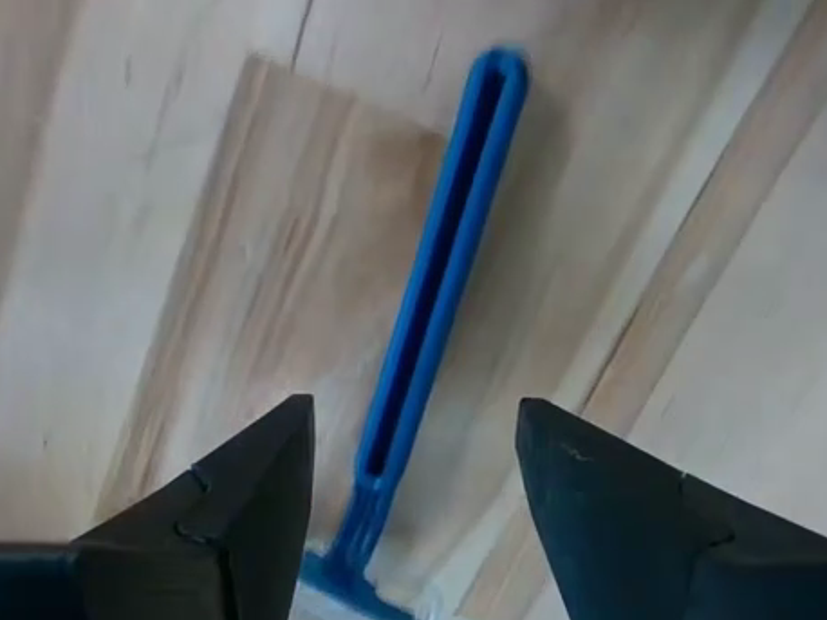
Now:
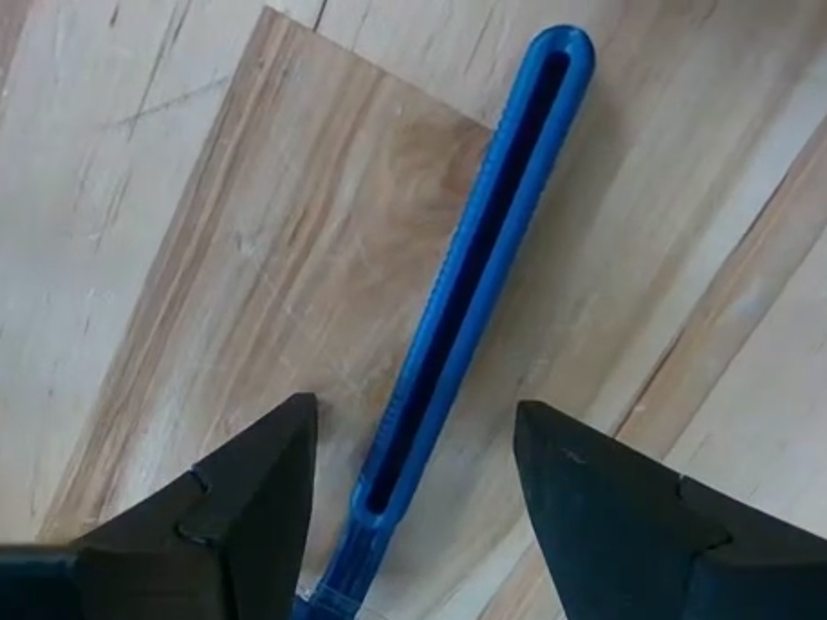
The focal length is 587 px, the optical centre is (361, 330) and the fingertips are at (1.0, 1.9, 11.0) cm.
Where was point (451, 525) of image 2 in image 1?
[447, 487]
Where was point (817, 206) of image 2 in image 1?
[754, 184]
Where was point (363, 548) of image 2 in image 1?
[369, 508]
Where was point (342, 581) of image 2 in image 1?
[352, 538]
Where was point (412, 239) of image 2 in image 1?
[390, 237]
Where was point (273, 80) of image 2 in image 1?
[260, 113]
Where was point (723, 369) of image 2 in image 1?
[682, 335]
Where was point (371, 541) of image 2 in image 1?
[375, 502]
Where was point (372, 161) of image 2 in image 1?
[350, 174]
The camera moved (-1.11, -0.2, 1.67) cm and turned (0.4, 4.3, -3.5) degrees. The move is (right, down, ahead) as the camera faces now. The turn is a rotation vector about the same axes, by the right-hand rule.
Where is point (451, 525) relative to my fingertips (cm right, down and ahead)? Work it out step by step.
In image 1: (447, 487)
Lens distortion: small
Corrected for the turn = (447, 487) rotated by (-0.4, -4.3, 3.5) degrees = (393, 494)
Disparity in x = 393 - 451 = -58 px
Pixels from centre = 393 - 361 = 32 px
Depth = (focal length × move right - pixels from centre × move ahead) / disparity = (587 × (-1.11) - 32 × 1.67) / (-58) = (-651.57 - 53.44) / (-58) = -705.01 / (-58) = 12.2 cm
Right of the camera = (x - centre x) × depth / focal length = (451 - 361) × 12.2 / 587 = 1.9 cm
Down from the camera = (y - centre y) × depth / focal length = (525 - 330) × 12.2 / 587 = 4.1 cm
Offset = (right, down, depth) - fingertips = (1.9, 4.1, 12.2) - (1.0, 1.9, 11.0) = (0.9, 2.2, 1.2) cm
Between the fingers? no
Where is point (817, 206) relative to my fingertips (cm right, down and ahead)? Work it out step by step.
In image 1: (754, 184)
Lens distortion: small
Corrected for the turn = (754, 184) rotated by (-0.4, -4.3, 3.5) degrees = (700, 217)
Disparity in x = 700 - 817 = -117 px
Pixels from centre = 700 - 361 = 339 px
Depth = (focal length × move right - pixels from centre × move ahead) / disparity = (587 × (-1.11) - 339 × 1.67) / (-117) = (-651.57 - 566.13) / (-117) = -1217.7 / (-117) = 10.4 cm
Right of the camera = (x - centre x) × depth / focal length = (817 - 361) × 10.4 / 587 = 8.1 cm
Down from the camera = (y - centre y) × depth / focal length = (206 - 330) × 10.4 / 587 = -2.2 cm
Offset = (right, down, depth) - fingertips = (8.1, -2.2, 10.4) - (1.0, 1.9, 11.0) = (7.1, -4.1, -0.6) cm
Between the fingers? no
